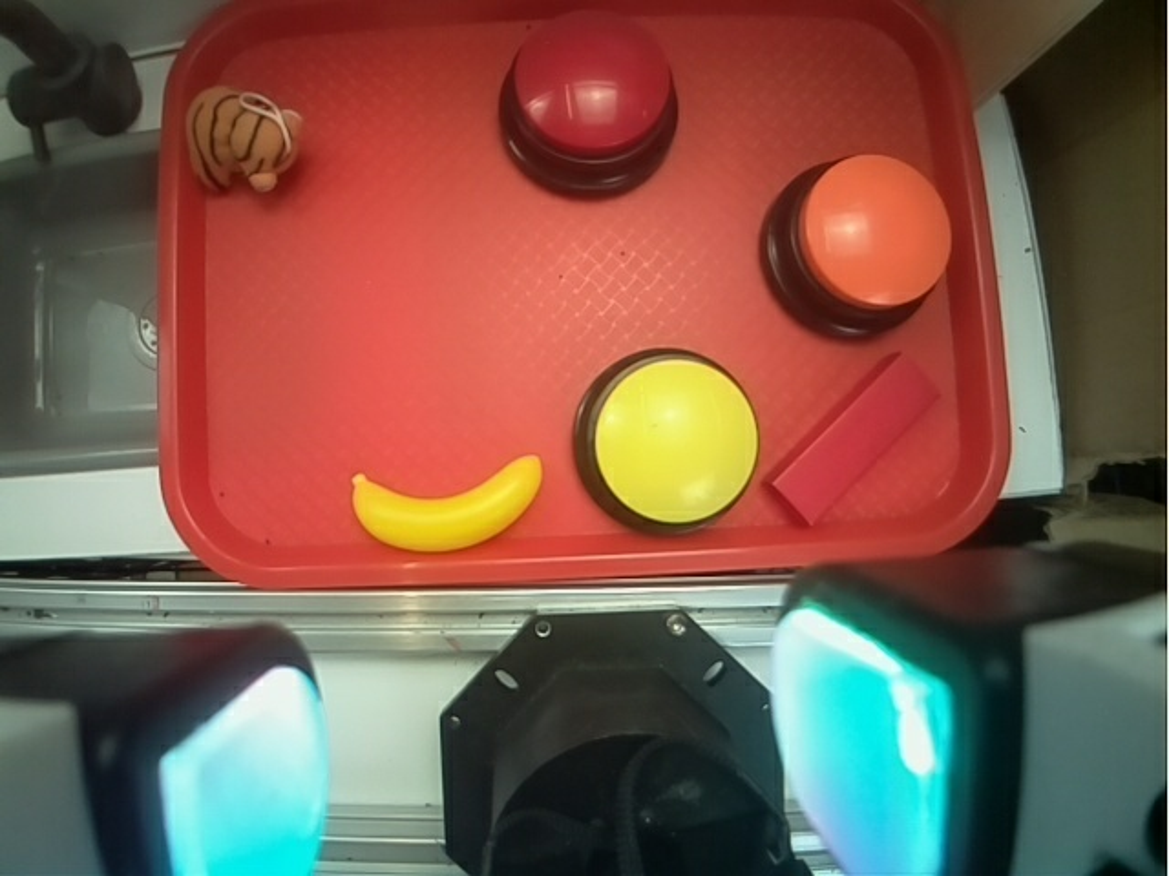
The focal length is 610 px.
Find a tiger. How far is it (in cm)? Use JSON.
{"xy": [238, 132], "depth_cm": 26.4}
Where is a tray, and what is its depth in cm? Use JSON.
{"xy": [404, 318], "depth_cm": 29.6}
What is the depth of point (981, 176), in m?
0.292
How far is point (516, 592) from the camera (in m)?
0.288
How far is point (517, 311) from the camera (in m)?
0.296
